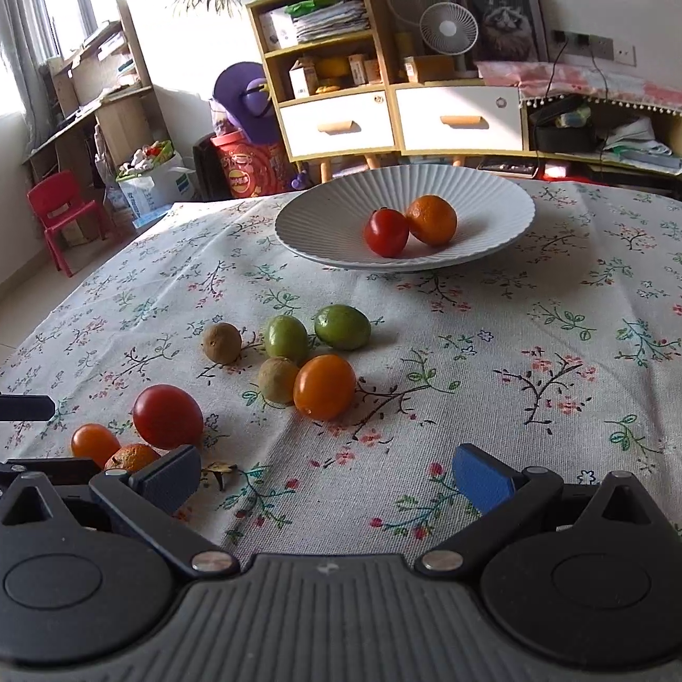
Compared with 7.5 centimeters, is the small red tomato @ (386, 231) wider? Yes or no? No.
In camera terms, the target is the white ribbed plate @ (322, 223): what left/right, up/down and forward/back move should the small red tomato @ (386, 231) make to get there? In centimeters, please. 4.7 to the left; 2.1 up; 4.5 forward
